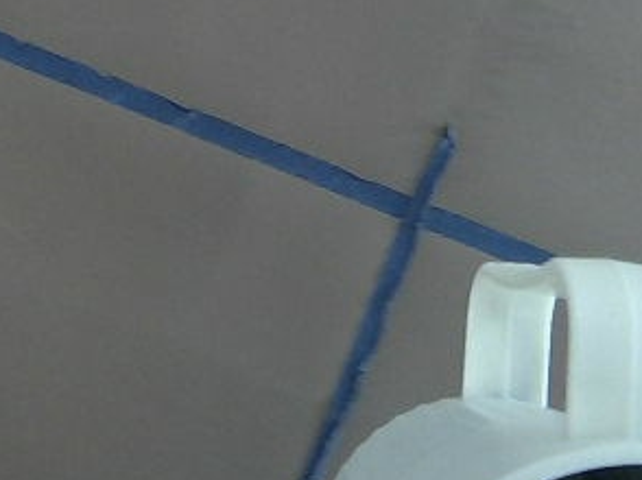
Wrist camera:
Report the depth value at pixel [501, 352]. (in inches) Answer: 9.7 inches.
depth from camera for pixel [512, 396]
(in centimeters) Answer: 24.0 centimeters.
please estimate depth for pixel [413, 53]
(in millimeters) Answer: 401 millimeters.
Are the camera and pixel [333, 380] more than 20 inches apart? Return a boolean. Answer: False
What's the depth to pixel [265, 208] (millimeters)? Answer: 387 millimeters.
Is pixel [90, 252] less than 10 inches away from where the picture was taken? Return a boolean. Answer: False
